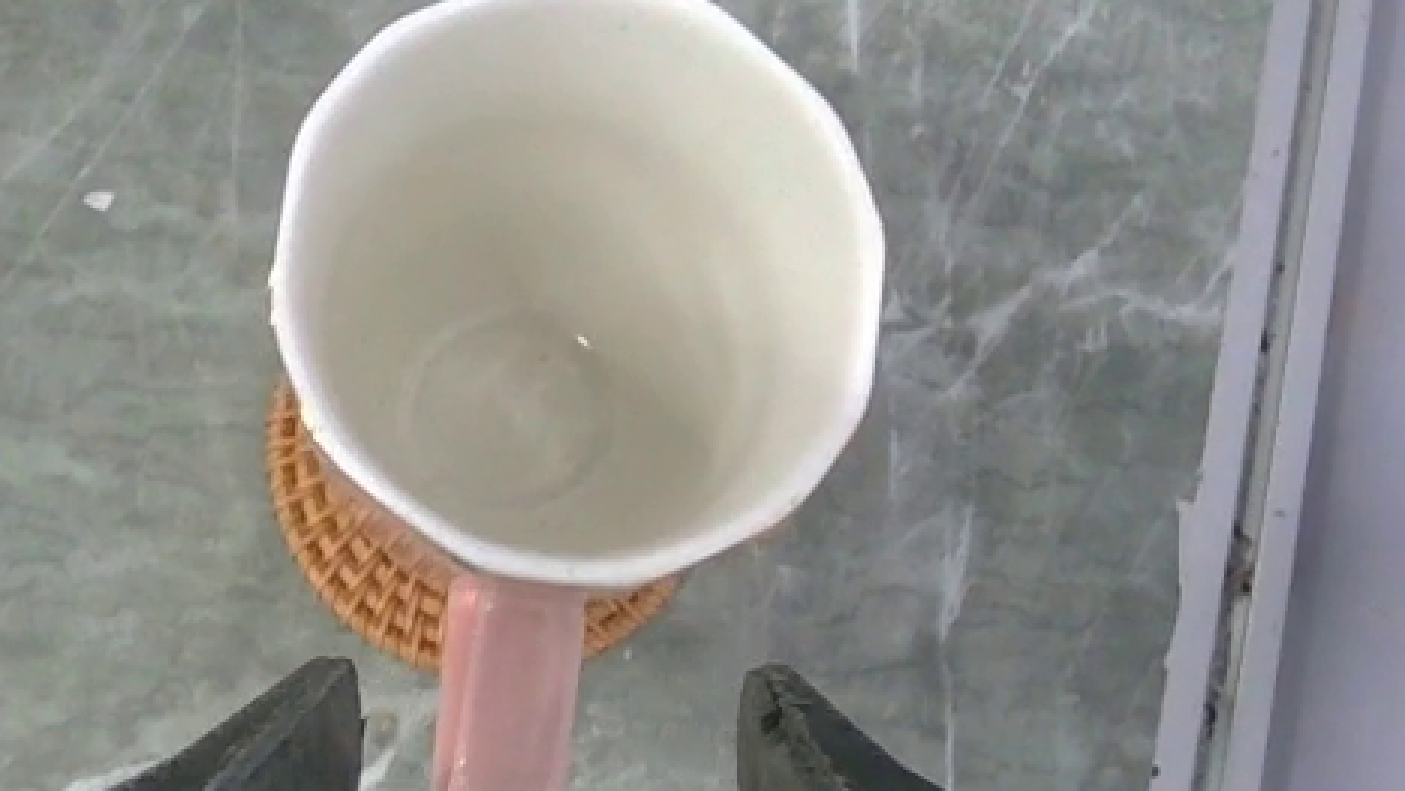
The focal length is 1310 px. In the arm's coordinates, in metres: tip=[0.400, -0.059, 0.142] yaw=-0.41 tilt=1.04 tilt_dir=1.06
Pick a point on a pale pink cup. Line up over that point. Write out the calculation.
Pale pink cup: pixel (473, 356)
Where the gripper would land: (520, 703)
Error right in the picture ~ -0.001 m
Error up in the picture ~ 0.077 m
Picture right, in the arm's axes = (cos(yaw), sin(yaw)) = (cos(-0.41), sin(-0.41)) = (0.917, -0.399)
Picture up, in the arm's axes = (-sin(yaw), cos(yaw)) = (0.399, 0.917)
Move = error right * picture right + error up * picture up = -0.001 * (0.917, -0.399) + 0.077 * (0.399, 0.917) = (0.030, 0.071) m
New position = tip + move = (0.400, -0.059) + (0.030, 0.071) = (0.430, 0.012) m
Distance to move = sqrt(0.030**2 + 0.071**2) = 0.077 m
Lined up to begin with (within 0.02 m)? 0.077 >= 0.02, so no
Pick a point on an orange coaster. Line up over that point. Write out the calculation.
Orange coaster: pixel (374, 584)
Where the gripper would land: (520, 703)
Error right in the picture ~ -0.020 m
Error up in the picture ~ 0.027 m
Picture right, in the arm's axes = (cos(yaw), sin(yaw)) = (cos(-0.41), sin(-0.41)) = (0.917, -0.399)
Picture up, in the arm's axes = (-sin(yaw), cos(yaw)) = (0.399, 0.917)
Move = error right * picture right + error up * picture up = -0.020 * (0.917, -0.399) + 0.027 * (0.399, 0.917) = (-0.008, 0.033) m
New position = tip + move = (0.400, -0.059) + (-0.008, 0.033) = (0.392, -0.026) m
Distance to move = sqrt((-0.008)**2 + 0.033**2) = 0.034 m
Lined up to begin with (within 0.02 m)? 0.034 >= 0.02, so no
